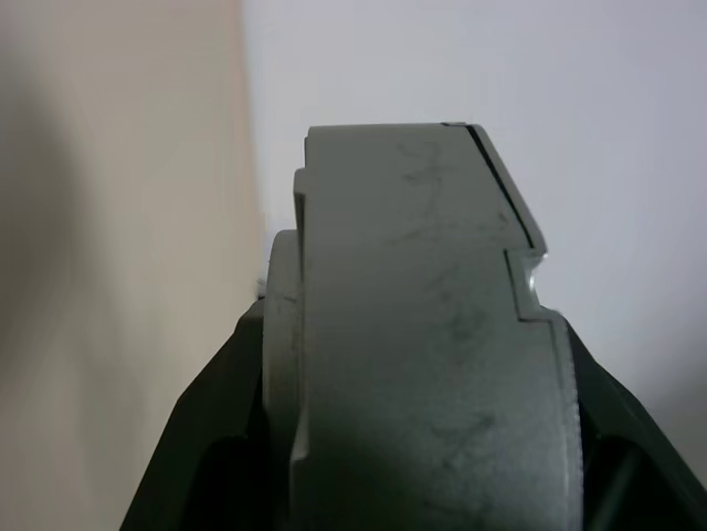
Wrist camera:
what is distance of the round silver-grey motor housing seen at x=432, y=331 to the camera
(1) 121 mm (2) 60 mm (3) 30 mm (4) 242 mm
2
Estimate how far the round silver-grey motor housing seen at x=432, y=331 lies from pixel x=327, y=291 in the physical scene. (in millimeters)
16 mm
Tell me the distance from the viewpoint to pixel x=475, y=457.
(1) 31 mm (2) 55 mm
2
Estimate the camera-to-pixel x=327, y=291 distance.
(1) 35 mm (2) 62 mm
2
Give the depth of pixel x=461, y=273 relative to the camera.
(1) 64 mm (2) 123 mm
1
